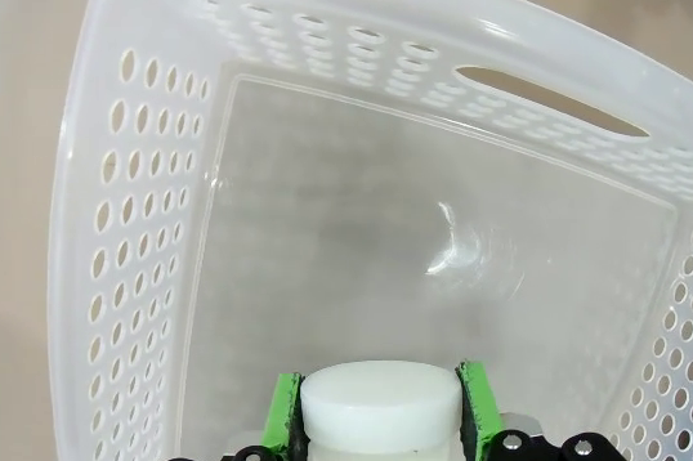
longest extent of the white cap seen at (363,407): 4.8 cm
